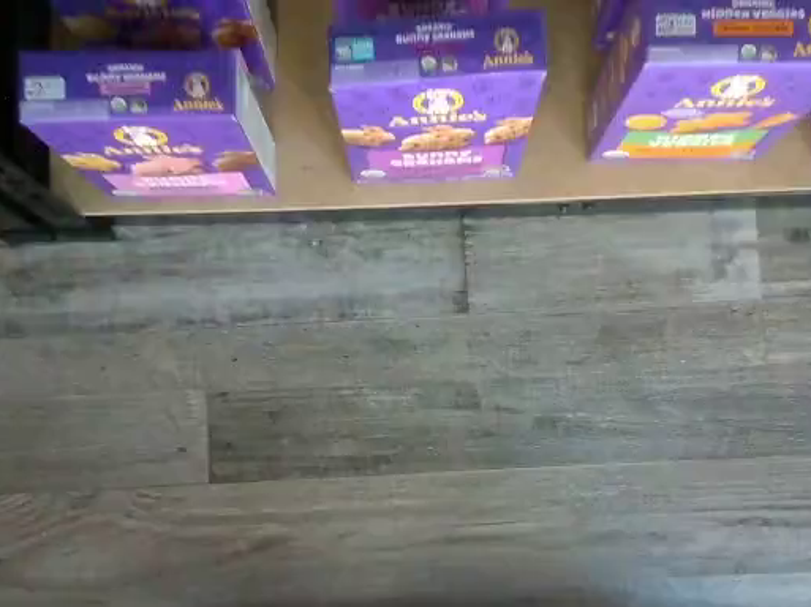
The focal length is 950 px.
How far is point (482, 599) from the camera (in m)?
0.837
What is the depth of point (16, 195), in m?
0.743
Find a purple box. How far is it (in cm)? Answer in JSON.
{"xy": [152, 125], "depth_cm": 61.9}
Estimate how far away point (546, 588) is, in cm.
83.7
